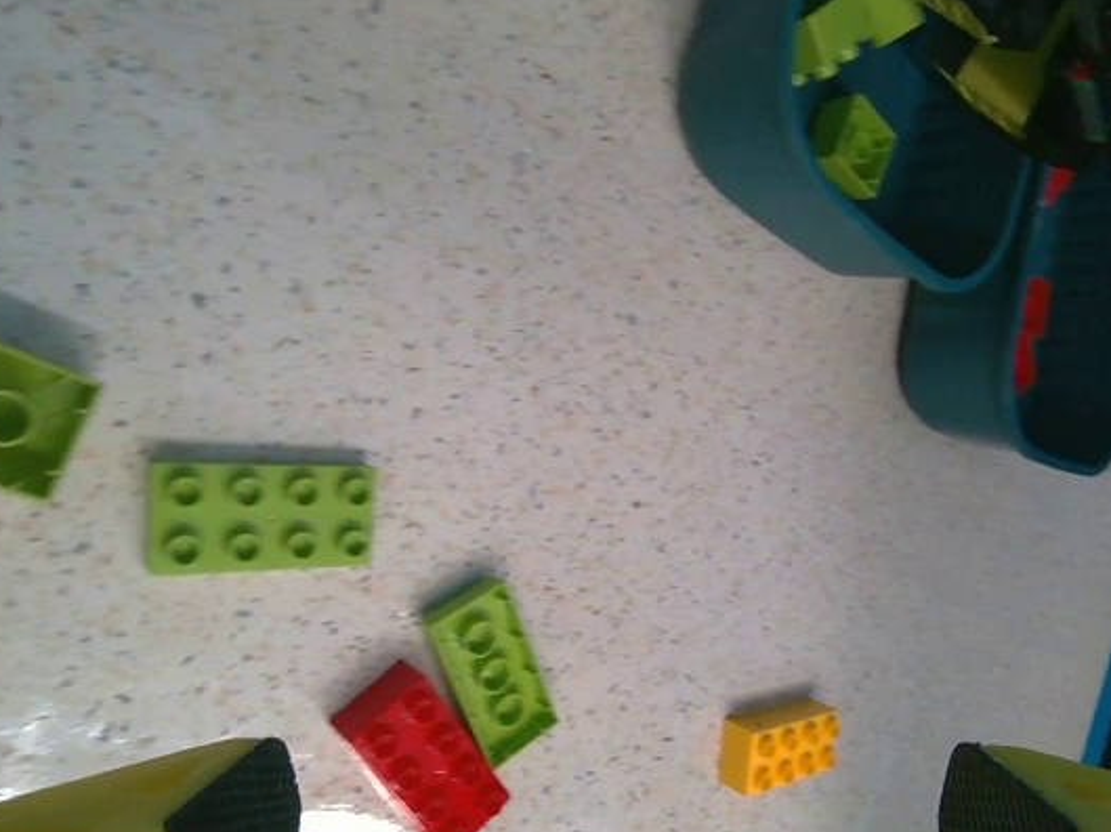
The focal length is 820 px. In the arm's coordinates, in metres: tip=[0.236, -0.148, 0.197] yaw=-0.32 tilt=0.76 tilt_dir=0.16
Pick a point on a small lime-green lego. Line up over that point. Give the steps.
Small lime-green lego: at (11, 412)
Going straight down, the gripper lands at: (218, 531)
Error right in the image ≈ -0.045 m
Error up in the image ≈ 0.035 m
Image right, in the arm's axes = (cos(yaw), sin(yaw)) = (cos(-0.32), sin(-0.32)) = (0.949, -0.315)
Image up, in the arm's axes = (-sin(yaw), cos(yaw)) = (0.315, 0.949)
Move = error right · image right + error up · image up = -0.045 · (0.949, -0.315) + 0.035 · (0.315, 0.949) = (-0.032, 0.047) m
Goal = tip + move = (0.236, -0.148) + (-0.032, 0.047) = (0.204, -0.101) m
Distance to move = √((-0.032)² + 0.047²) = 0.057 m
Lined up to begin with (within 0.02 m)? 0.057 ≥ 0.02, so no
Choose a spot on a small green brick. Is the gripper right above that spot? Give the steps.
Small green brick: at (221, 517)
Going straight down, the gripper lands at: (218, 531)
Error right in the image ≈ 0.001 m
Error up in the image ≈ 0.004 m
Image right, in the arm's axes = (cos(yaw), sin(yaw)) = (cos(-0.32), sin(-0.32)) = (0.949, -0.315)
Image up, in the arm's axes = (-sin(yaw), cos(yaw)) = (0.315, 0.949)
Move = error right · image right + error up · image up = 0.001 · (0.949, -0.315) + 0.004 · (0.315, 0.949) = (0.002, 0.003) m
Goal = tip + move = (0.236, -0.148) + (0.002, 0.003) = (0.238, -0.145) m
Distance to move = √(0.002² + 0.003²) = 0.004 m
Lined up (within 0.02 m)? 0.004 < 0.02, so yes
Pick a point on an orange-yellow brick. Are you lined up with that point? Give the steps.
Orange-yellow brick: at (782, 746)
Going straight down, the gripper lands at: (218, 531)
Error right in the image ≈ 0.234 m
Error up in the image ≈ -0.132 m
Image right, in the arm's axes = (cos(yaw), sin(yaw)) = (cos(-0.32), sin(-0.32)) = (0.949, -0.315)
Image up, in the arm's axes = (-sin(yaw), cos(yaw)) = (0.315, 0.949)
Move = error right · image right + error up · image up = 0.234 · (0.949, -0.315) + (-0.132) · (0.315, 0.949) = (0.180, -0.199) m
Goal = tip + move = (0.236, -0.148) + (0.180, -0.199) = (0.416, -0.347) m
Distance to move = √(0.180² + (-0.199)²) = 0.268 m
Lined up (within 0.02 m)? 0.268 ≥ 0.02, so no
